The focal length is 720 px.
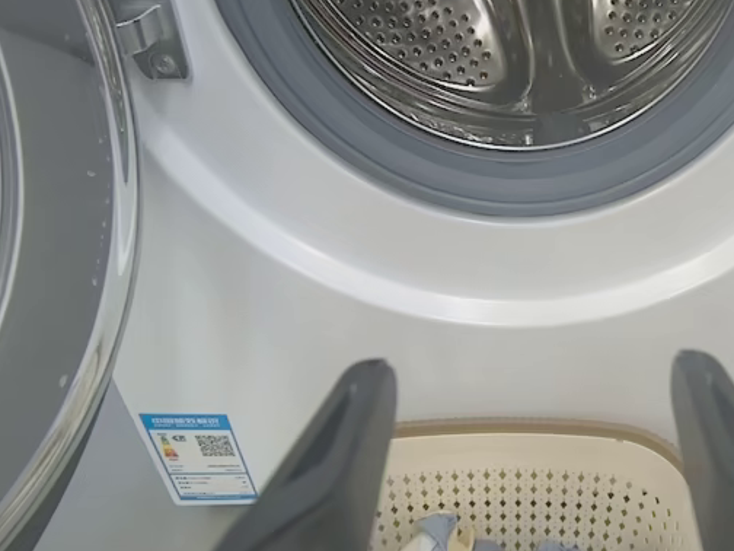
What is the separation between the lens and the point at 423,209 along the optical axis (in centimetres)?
46.4

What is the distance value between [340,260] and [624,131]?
7.97 inches

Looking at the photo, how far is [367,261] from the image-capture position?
1.611ft

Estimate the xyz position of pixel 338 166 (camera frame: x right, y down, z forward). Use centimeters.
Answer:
(-1.6, -6.6, 45.3)

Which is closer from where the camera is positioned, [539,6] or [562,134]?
[562,134]

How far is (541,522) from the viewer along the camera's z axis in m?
0.551

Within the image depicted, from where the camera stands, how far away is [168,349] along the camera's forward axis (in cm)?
53.8

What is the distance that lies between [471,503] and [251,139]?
1.019ft

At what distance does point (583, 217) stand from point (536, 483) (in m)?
0.213

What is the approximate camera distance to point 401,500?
21.77 inches

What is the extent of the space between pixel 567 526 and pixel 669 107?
33.2 centimetres

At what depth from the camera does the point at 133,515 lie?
2.193ft

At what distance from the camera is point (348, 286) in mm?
488

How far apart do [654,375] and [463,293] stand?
0.504 ft

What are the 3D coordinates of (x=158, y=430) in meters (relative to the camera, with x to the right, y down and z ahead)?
(-0.151, 0.115, 0.593)

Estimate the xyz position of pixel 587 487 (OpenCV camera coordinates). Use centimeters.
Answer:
(16.4, 16.2, 52.8)

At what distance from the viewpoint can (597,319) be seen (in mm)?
473

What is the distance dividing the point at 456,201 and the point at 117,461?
1.425 ft

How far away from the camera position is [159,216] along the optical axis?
46.7 centimetres

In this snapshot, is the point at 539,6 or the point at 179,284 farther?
the point at 539,6
